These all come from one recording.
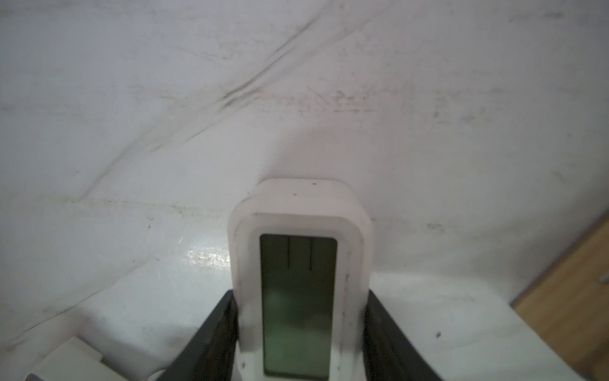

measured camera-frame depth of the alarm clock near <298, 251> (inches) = 3.0
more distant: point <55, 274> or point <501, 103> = point <55, 274>
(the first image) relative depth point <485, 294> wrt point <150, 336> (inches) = -1.5
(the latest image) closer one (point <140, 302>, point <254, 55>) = point <254, 55>
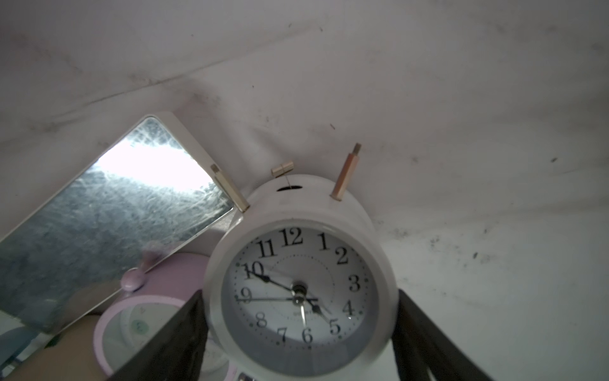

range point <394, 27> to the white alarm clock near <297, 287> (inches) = 5.1
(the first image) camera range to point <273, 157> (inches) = 4.0
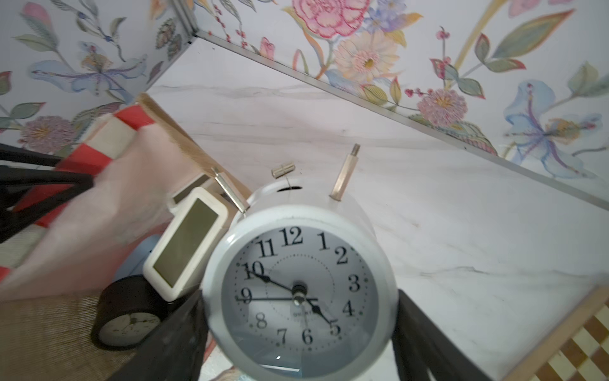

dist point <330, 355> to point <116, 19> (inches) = 29.9
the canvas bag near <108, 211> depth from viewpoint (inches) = 10.3
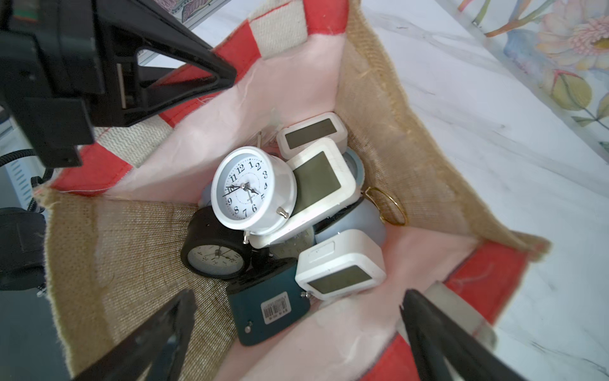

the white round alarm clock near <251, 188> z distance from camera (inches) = 8.0
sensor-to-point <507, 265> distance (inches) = 4.4
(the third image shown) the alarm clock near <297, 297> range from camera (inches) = 3.7
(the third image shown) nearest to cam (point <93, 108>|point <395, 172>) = point <395, 172>
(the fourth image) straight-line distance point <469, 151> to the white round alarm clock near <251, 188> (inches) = 14.2
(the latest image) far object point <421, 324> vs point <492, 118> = point <492, 118>
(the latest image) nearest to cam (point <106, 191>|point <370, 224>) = point <106, 191>
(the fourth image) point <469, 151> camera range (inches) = 13.7
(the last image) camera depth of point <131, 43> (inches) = 3.9
